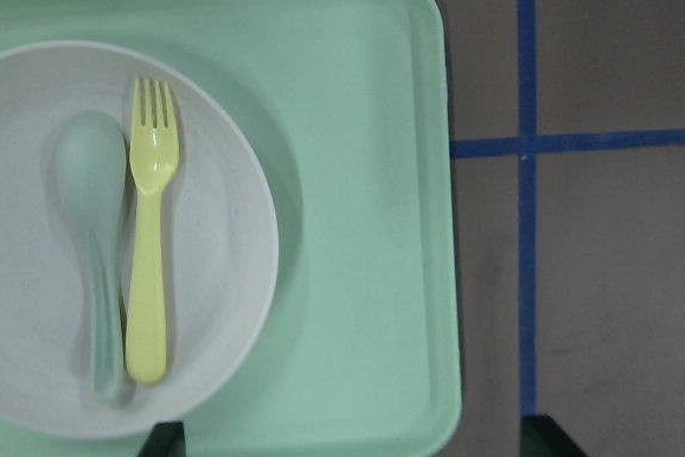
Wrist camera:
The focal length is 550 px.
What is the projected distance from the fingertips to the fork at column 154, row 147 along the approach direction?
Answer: 13.4 centimeters
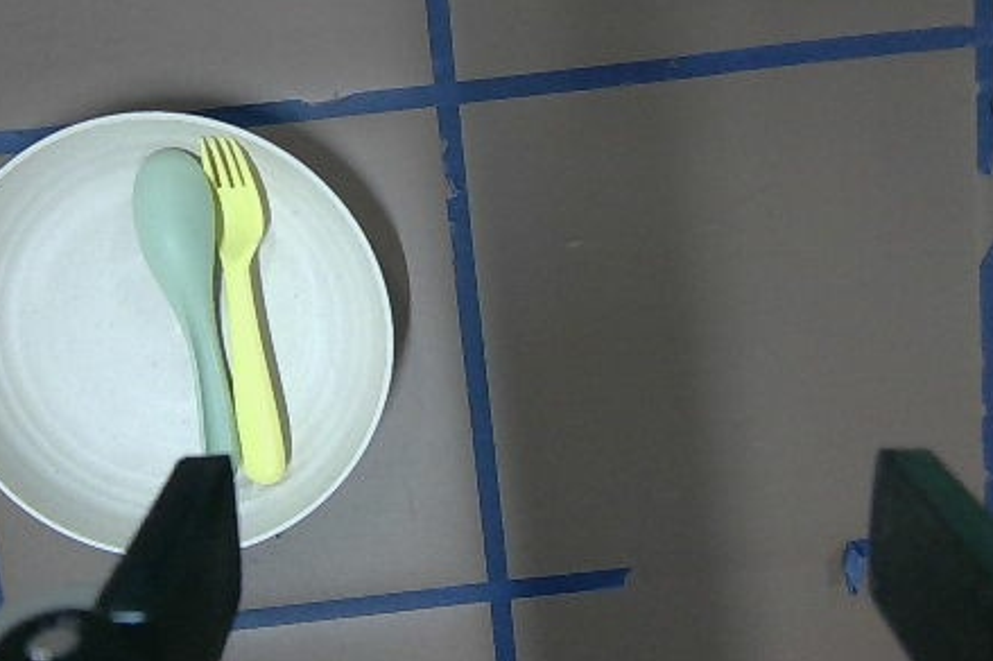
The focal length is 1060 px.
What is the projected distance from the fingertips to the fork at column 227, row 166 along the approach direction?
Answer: 29.6 centimeters
